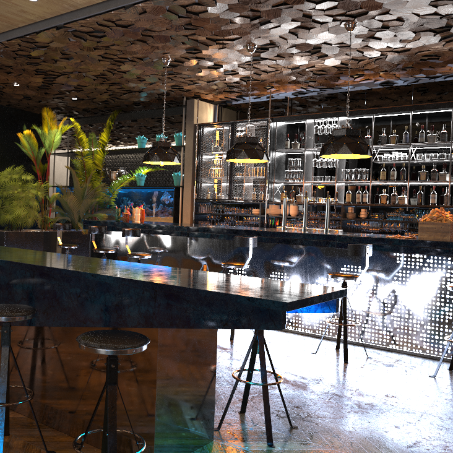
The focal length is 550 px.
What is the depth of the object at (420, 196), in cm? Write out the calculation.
Edges: (420, 186), (420, 205)
Actual size ≈ 29.7 cm
Apparent size = 205 - 186 = 19 px
Depth = focal length · actual size / apparent size = 550 · 29.7 / 19 = 859.7 cm
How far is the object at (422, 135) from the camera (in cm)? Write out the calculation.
Edges: (422, 125), (422, 143)
Actual size ≈ 27.9 cm
Apparent size = 143 - 125 = 18 px
Depth = focal length · actual size / apparent size = 550 · 27.9 / 18 = 852.5 cm
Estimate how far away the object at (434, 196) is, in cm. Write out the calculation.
Edges: (433, 186), (433, 205)
Actual size ≈ 29.5 cm
Apparent size = 205 - 186 = 19 px
Depth = focal length · actual size / apparent size = 550 · 29.5 / 19 = 853.9 cm
